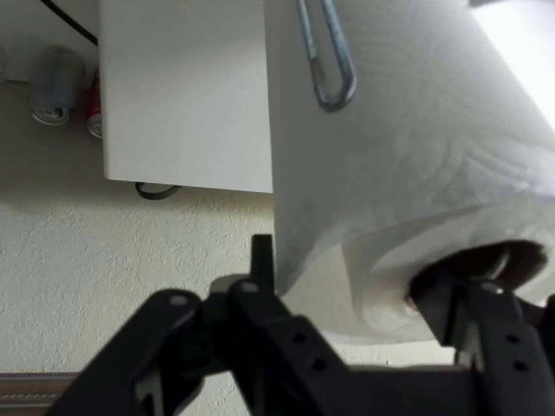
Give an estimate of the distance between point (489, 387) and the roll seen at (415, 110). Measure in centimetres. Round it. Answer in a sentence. Going straight from point (489, 387) to the roll seen at (415, 110) covers 8 centimetres.
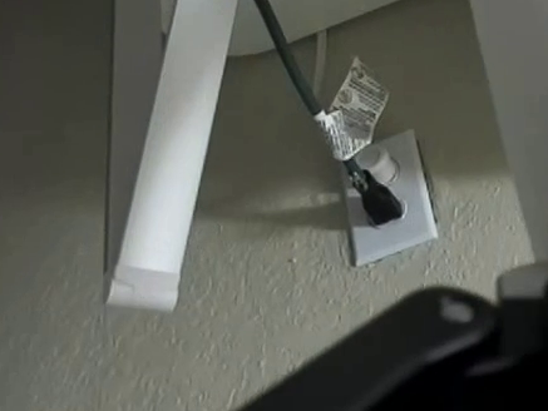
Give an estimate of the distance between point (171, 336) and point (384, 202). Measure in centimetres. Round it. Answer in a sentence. Going straight from point (171, 336) to point (384, 202) covers 21 centimetres.
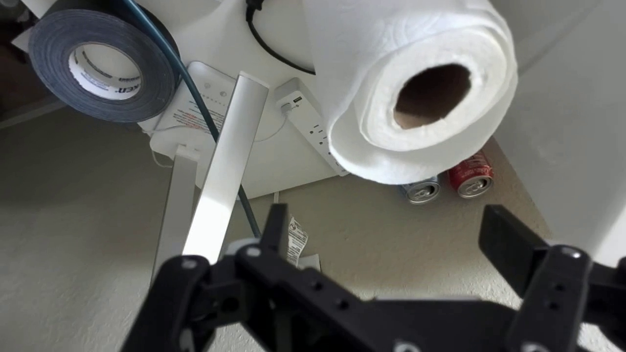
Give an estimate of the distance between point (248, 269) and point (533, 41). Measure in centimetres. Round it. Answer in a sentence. Going straight from point (248, 269) to point (533, 41) covers 55 centimetres.
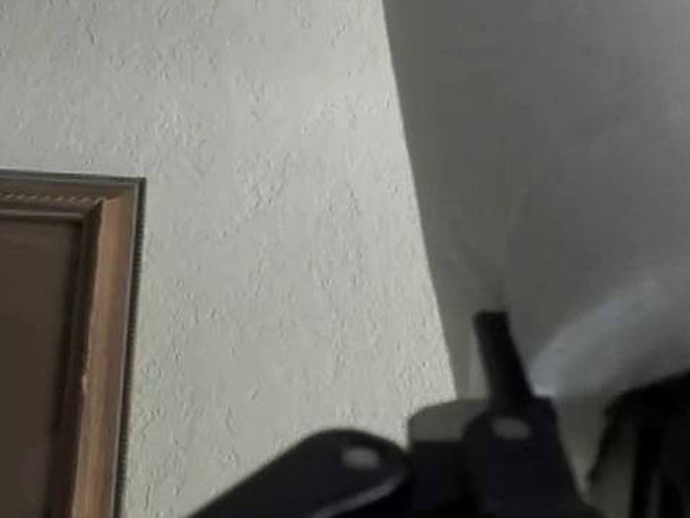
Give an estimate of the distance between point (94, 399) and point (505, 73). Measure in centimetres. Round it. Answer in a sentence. Going straight from point (94, 399) to point (505, 73) covers 52 centimetres.
